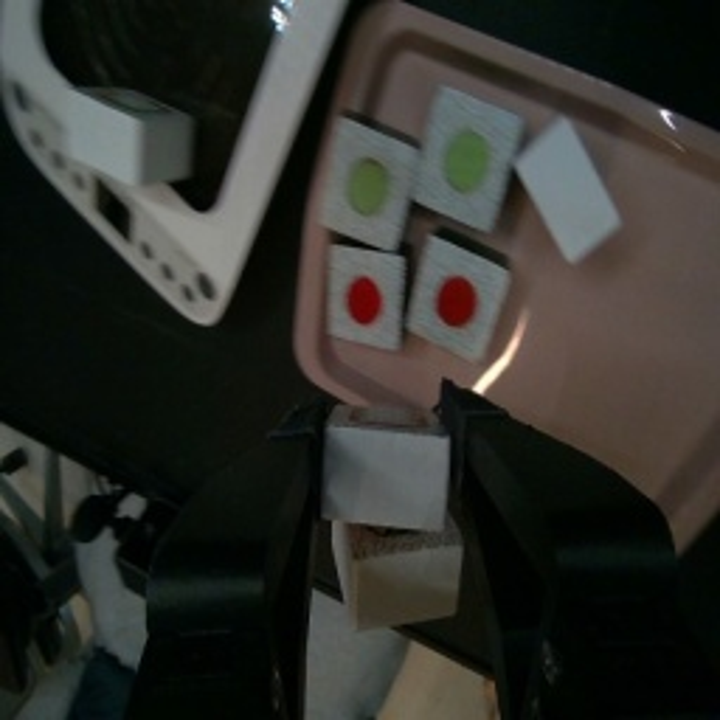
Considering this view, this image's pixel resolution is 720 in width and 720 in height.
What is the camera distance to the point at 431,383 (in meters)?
0.22

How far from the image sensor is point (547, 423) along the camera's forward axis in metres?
0.21

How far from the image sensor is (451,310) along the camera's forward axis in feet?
0.65

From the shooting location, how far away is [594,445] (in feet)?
0.69

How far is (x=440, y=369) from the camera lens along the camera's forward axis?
217 mm
